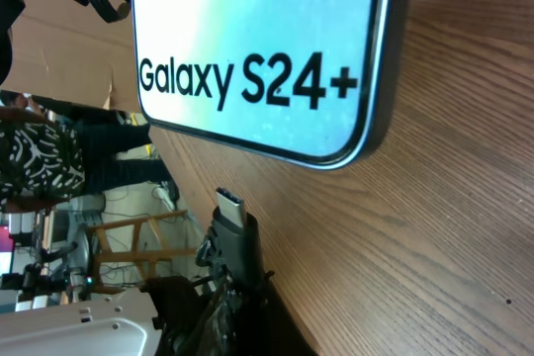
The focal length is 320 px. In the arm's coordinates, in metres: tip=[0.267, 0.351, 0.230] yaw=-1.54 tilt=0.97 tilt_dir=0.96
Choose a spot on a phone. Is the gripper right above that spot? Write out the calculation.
Phone: pixel (268, 73)
Where the gripper would land: (487, 239)
Gap right in the image ≈ 0.032 m, ignoring height (the point only appears left of the landing spot because of the viewpoint)
Gap up in the image ≈ 0.051 m
Image right, in the arm's axes = (cos(yaw), sin(yaw)) = (cos(-1.54), sin(-1.54)) = (0.031, -1.000)
Image up, in the arm's axes = (-sin(yaw), cos(yaw)) = (1.000, 0.031)
Move = gap right × image right + gap up × image up = 0.032 × (0.031, -1.000) + 0.051 × (1.000, 0.031) = (0.052, -0.030) m
Goal = tip + move = (0.267, 0.351) + (0.052, -0.030) = (0.319, 0.321) m
Length of the move = √(0.052² + (-0.030)²) = 0.060 m
Lined up (within 0.02 m)? 0.060 ≥ 0.02, so no
